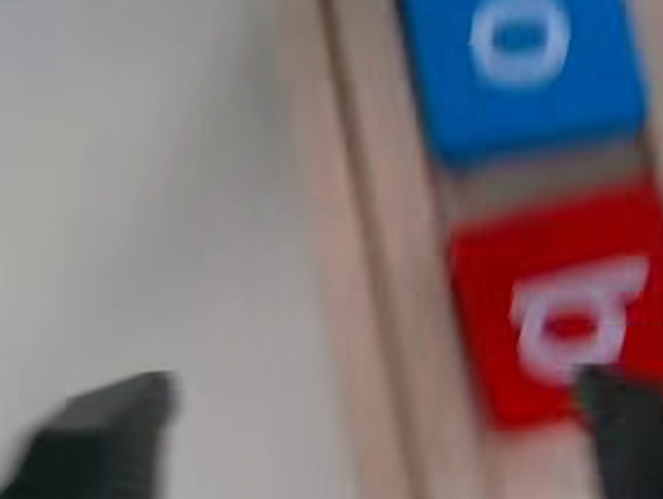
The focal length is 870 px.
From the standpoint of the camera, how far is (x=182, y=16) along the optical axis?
0.506 ft

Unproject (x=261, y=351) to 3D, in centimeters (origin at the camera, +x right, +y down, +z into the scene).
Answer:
(-1.1, 1.7, 13.9)

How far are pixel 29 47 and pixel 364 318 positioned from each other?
81 mm

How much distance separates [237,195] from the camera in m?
0.145

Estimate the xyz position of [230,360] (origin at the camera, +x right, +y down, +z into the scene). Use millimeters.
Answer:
(-16, 18, 139)

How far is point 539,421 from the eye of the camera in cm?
12.2

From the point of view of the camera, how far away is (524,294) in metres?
0.126

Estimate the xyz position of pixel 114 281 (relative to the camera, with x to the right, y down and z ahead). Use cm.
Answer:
(-3.7, 0.6, 14.6)

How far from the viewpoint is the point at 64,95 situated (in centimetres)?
15.7

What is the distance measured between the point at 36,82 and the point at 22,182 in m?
0.019

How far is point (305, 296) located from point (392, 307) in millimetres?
16

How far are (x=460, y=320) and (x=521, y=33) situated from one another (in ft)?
0.149

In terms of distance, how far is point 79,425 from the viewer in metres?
0.080

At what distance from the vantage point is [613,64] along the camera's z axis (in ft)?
0.437

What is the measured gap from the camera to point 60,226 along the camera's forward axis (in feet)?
0.497

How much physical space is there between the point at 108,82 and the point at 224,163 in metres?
0.027

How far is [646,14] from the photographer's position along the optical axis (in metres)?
0.143

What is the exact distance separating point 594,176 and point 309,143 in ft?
0.148
